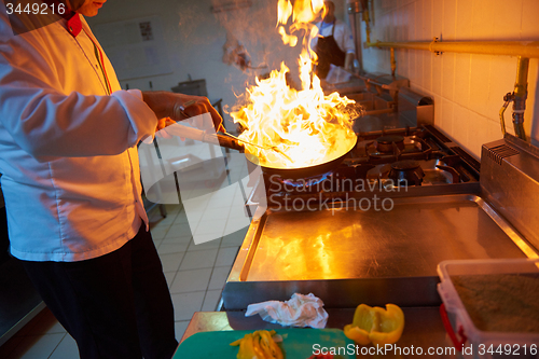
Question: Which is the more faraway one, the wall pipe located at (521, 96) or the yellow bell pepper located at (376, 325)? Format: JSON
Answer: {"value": "wall pipe"}

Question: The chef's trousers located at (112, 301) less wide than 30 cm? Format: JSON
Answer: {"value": false}

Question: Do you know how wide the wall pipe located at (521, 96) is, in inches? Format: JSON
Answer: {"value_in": 1.3}

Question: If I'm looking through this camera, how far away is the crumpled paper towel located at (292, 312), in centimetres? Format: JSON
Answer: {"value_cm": 80.9}

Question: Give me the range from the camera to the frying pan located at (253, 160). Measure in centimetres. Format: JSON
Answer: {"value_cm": 120.9}

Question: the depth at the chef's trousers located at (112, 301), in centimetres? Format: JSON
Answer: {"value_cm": 108.5}

